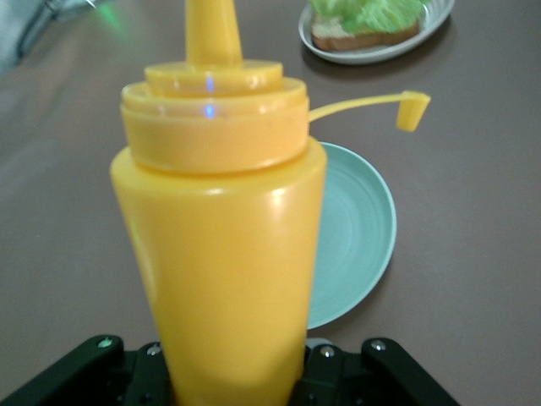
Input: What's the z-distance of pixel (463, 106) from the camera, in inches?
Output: about 13.5 inches
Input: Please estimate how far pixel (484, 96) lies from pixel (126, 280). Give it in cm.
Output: about 44.0 centimeters
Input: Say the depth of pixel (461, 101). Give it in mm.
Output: about 347 millimeters
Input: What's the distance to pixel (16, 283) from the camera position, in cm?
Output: about 42.8 centimeters
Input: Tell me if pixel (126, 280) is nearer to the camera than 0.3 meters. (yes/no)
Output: no
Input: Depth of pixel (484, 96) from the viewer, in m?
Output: about 0.340 meters
